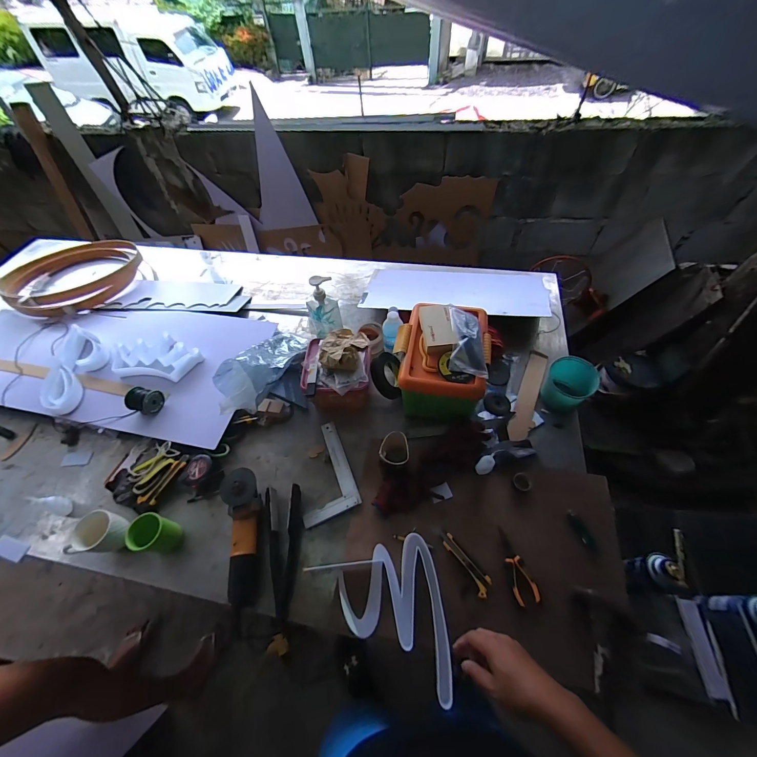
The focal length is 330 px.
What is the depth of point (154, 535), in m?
0.72
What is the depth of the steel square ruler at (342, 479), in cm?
86.3
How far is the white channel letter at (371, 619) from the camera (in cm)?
65.4
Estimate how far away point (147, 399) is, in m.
0.90
